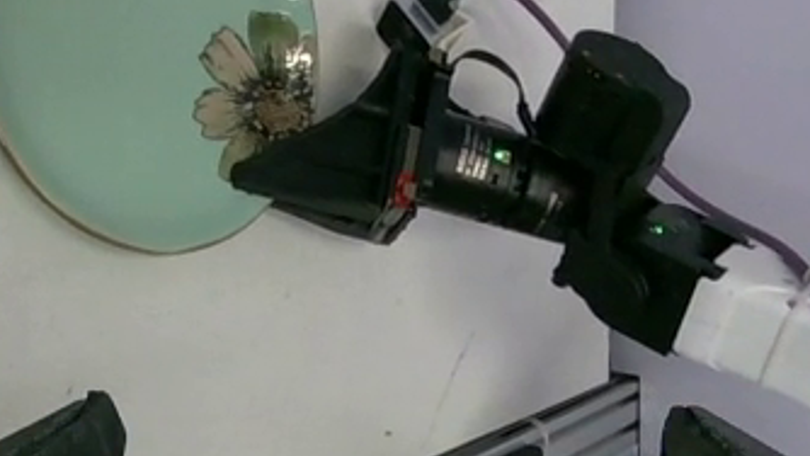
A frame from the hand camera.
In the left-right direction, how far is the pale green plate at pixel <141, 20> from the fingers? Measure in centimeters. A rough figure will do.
left: 14
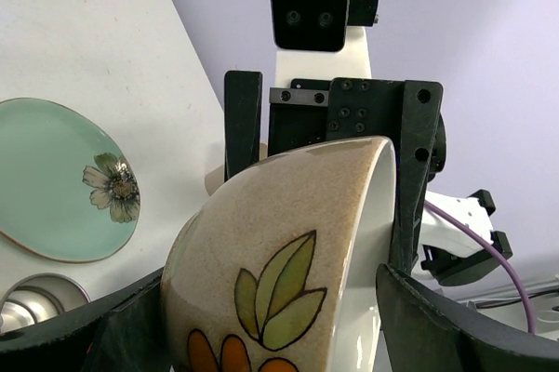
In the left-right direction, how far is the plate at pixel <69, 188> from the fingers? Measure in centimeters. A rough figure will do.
left: 27
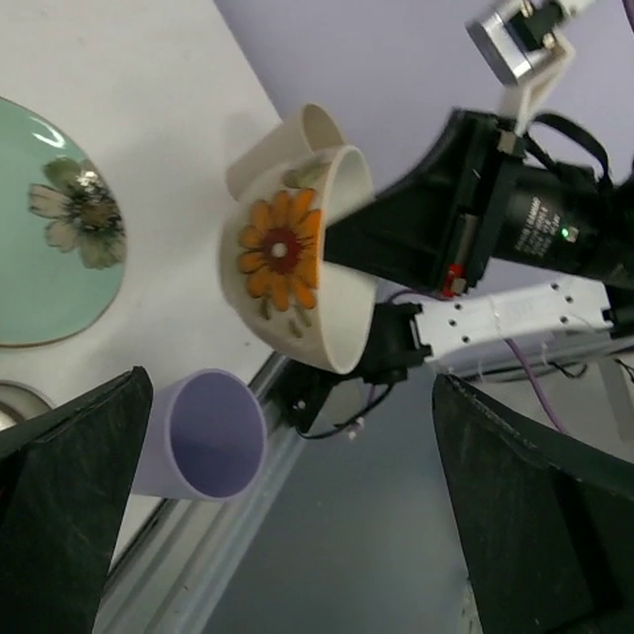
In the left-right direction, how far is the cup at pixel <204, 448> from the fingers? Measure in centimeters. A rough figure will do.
left: 8
